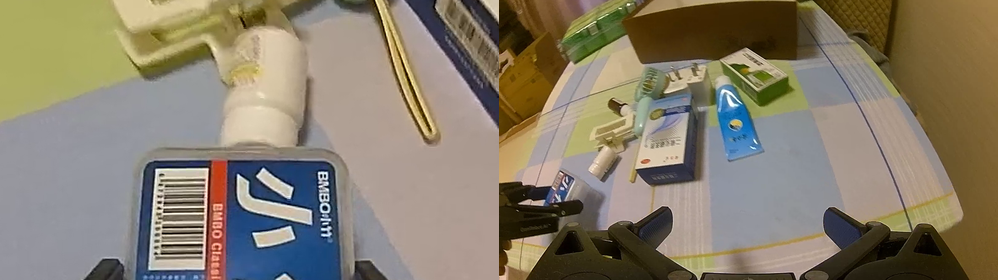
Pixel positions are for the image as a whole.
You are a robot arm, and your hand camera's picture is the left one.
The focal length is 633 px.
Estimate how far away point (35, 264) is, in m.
0.198
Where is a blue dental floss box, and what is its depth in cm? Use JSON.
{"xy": [241, 277], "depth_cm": 13.7}
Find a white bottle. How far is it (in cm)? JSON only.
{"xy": [265, 81], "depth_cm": 20.8}
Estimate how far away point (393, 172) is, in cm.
21.9
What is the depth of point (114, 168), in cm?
21.9
